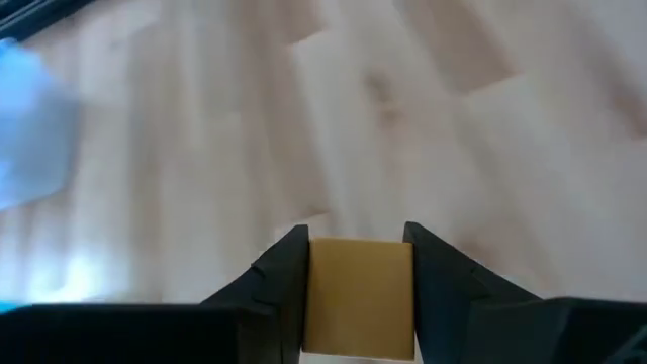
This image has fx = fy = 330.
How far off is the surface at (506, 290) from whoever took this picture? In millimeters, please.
66
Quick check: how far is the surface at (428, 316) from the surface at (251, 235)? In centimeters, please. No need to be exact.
16
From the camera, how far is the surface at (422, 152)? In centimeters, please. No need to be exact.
20
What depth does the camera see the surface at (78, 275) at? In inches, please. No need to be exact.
10
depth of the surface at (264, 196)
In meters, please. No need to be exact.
0.22
